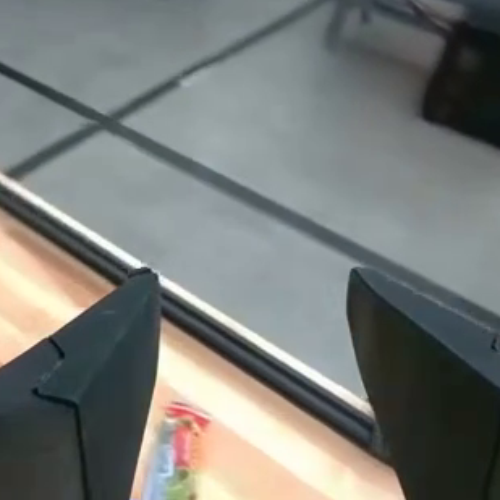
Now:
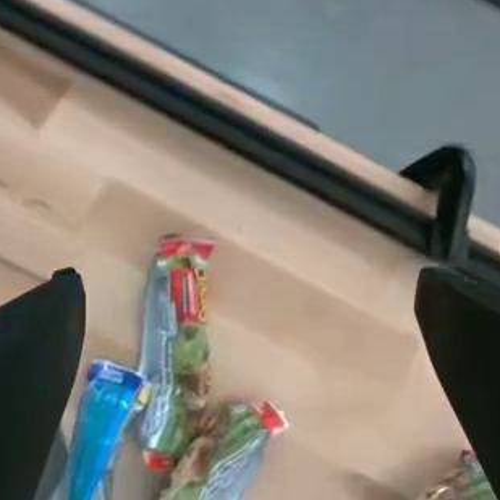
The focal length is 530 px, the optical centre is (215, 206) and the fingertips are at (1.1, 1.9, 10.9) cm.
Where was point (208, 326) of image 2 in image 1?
[197, 476]
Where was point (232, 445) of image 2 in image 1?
out of view
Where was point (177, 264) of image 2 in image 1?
[180, 423]
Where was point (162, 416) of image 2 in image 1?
out of view
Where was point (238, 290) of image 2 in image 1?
[223, 461]
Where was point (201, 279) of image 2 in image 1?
[196, 438]
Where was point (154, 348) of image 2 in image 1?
[154, 486]
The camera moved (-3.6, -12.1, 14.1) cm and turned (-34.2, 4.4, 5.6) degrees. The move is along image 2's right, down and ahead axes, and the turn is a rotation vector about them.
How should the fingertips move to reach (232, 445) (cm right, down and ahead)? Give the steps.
Same point in image 1: out of view, so can't triangulate
Estimated depth ≈ 28.3 cm
Right of the camera = (x - centre x) · depth / focal length = (232 - 215) · 28.3 / 530 = 0.9 cm
Down from the camera = (y - centre y) · depth / focal length = (445 - 206) · 28.3 / 530 = 12.8 cm
Offset = (right, down, depth) - fingertips = (0.9, 12.8, 28.3) - (1.1, 1.9, 10.9) = (-0.2, 10.9, 17.4) cm
Between the fingers? no
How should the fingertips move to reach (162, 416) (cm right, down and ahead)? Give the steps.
Same point in image 1: out of view, so can't triangulate
Estimated depth ≈ 29.6 cm
Right of the camera = (x - centre x) · depth / focal length = (162 - 215) · 29.6 / 530 = -3.0 cm
Down from the camera = (y - centre y) · depth / focal length = (416 - 206) · 29.6 / 530 = 11.7 cm
Offset = (right, down, depth) - fingertips = (-3.0, 11.7, 29.6) - (1.1, 1.9, 10.9) = (-4.1, 9.8, 18.7) cm
Between the fingers? no
